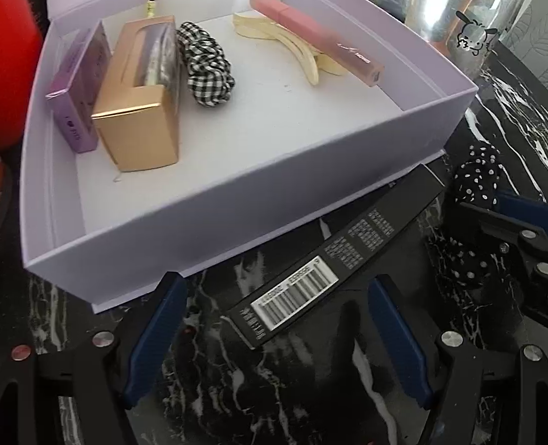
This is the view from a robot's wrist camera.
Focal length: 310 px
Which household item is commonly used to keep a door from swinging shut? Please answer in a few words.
A doorstop

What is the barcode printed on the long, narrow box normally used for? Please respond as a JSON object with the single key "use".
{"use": "identifying a product when it is scanned"}

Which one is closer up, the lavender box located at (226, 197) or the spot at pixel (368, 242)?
The lavender box located at (226, 197).

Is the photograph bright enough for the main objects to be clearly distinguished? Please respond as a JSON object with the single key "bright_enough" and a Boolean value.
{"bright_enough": true}

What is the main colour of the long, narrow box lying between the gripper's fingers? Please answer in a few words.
Black

